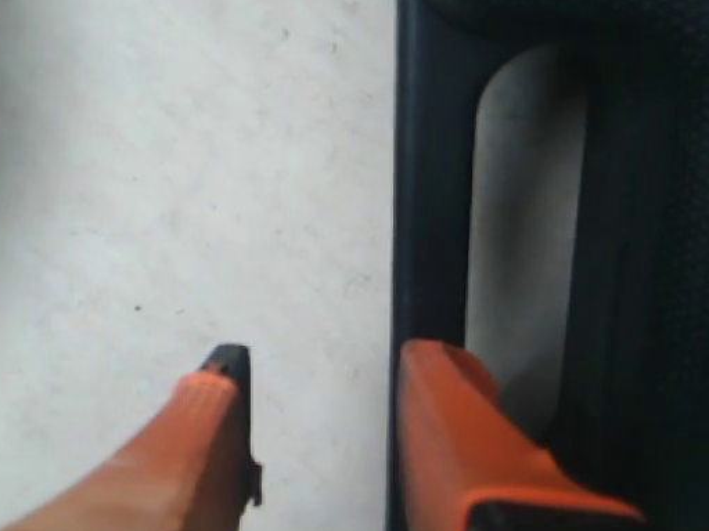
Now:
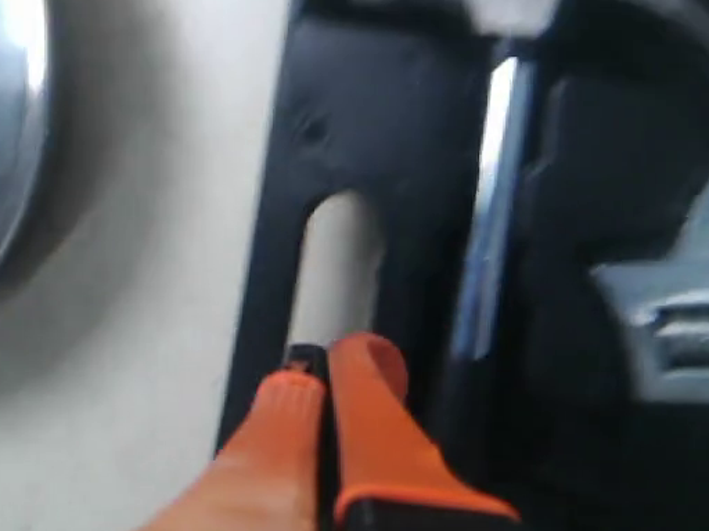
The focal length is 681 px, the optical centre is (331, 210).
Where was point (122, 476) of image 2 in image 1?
[78, 387]
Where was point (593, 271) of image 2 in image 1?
out of view
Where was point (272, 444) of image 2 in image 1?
on the gripper
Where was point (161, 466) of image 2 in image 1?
[133, 370]
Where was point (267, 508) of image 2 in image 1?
on the gripper
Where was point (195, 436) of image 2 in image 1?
[178, 330]
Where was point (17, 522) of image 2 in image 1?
out of view
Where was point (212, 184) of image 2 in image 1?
out of view
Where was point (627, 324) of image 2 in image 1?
out of view
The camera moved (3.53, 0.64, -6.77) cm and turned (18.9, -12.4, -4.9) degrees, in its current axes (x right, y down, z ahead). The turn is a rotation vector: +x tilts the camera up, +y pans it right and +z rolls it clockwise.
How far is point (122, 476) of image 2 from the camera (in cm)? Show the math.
Match in image 1: (78, 387)
Lens distortion: small
With the camera's turn undone = (78, 387) rotated by (-18.9, 12.4, 4.9) degrees = (187, 620)
Parallax in y = 620 - 476 = 144 px
Pixels from centre = 620 - 210 = 410 px
Depth = (focal length × move down - pixels from centre × move ahead) / parallax = (681 × 0.64 - 410 × (-6.77)) / 144 = (435.84 - (-2775.7)) / 144 = 3211.54 / 144 = 22.3 cm
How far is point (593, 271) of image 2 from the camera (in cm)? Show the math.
Match in image 1: out of view, so can't triangulate
Depth ≈ 15.0 cm
